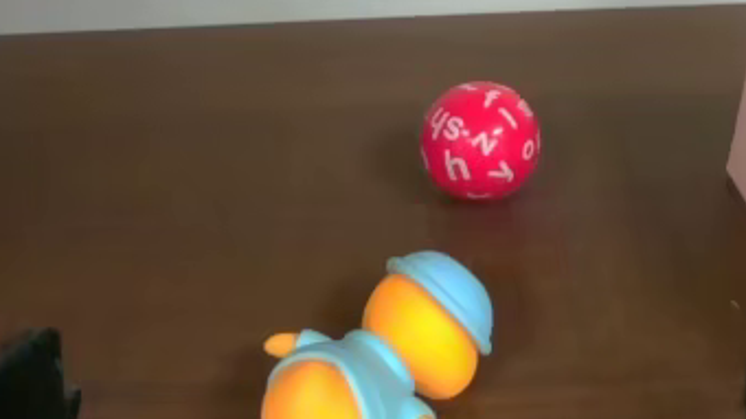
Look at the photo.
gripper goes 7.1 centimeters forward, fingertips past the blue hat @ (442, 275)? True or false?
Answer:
false
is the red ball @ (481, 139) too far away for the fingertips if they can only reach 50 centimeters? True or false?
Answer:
false
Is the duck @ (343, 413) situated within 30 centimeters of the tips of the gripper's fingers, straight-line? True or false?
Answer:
true
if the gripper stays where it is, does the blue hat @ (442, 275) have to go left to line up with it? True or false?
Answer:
true
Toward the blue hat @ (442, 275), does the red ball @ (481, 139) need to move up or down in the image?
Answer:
down
